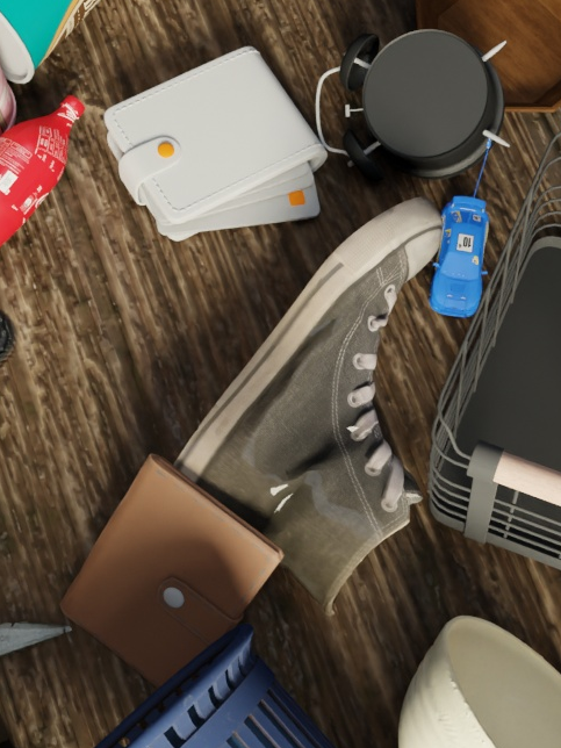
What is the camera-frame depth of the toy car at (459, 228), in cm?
64.9
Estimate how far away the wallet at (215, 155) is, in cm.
65.9
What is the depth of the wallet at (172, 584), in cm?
56.2
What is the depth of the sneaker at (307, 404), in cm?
60.0
